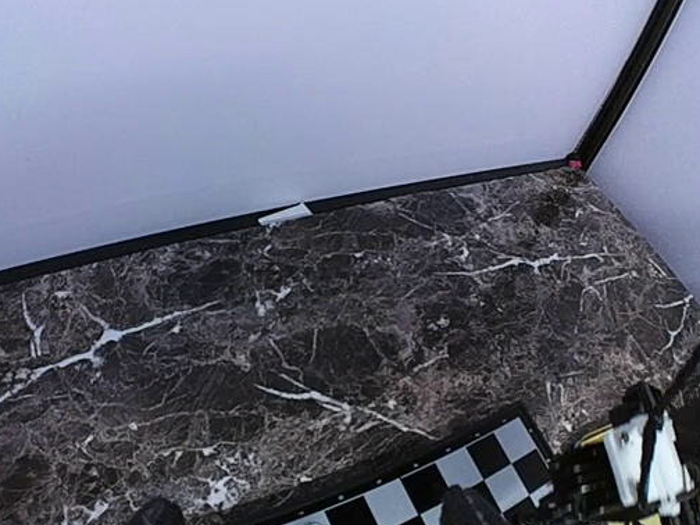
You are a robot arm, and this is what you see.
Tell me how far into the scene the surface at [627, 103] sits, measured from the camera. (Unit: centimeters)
70 cm

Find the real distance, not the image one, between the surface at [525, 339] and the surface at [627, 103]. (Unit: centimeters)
52 cm

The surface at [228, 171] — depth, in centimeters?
46 cm

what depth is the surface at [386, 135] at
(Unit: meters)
0.53 m

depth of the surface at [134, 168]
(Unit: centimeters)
39 cm

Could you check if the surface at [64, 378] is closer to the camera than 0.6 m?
Yes

